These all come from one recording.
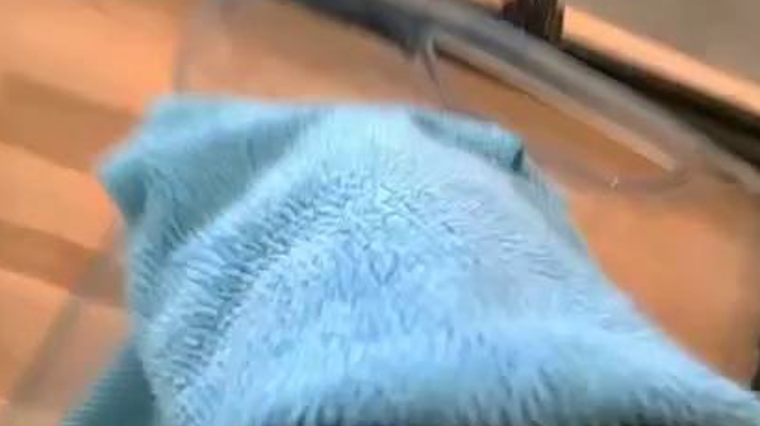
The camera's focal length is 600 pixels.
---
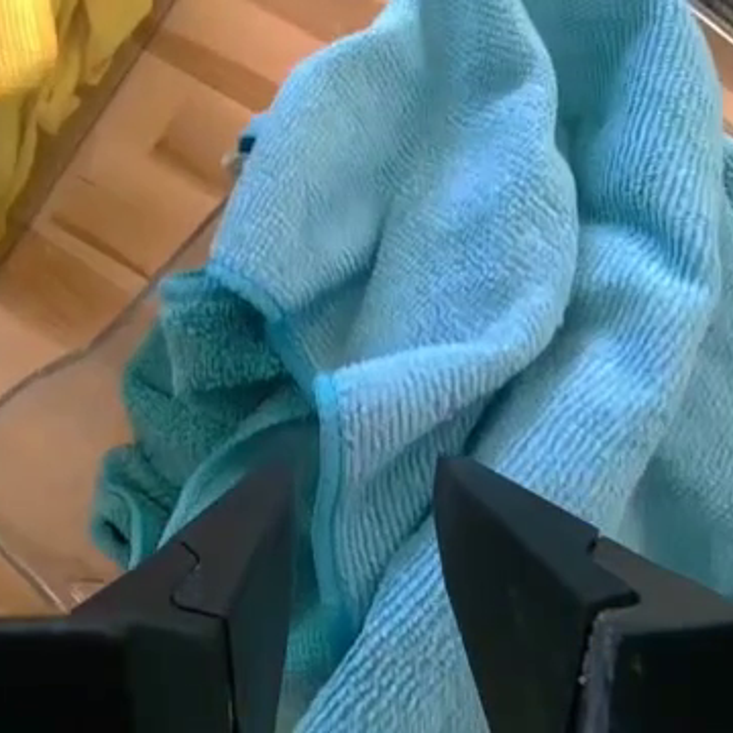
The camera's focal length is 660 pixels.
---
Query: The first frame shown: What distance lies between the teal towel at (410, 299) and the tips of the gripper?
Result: The distance from the fingertips to the teal towel at (410, 299) is 27 millimeters.
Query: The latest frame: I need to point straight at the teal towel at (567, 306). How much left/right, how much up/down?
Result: The horizontal and vertical correction to target the teal towel at (567, 306) is 47 millimeters right and 17 millimeters up.
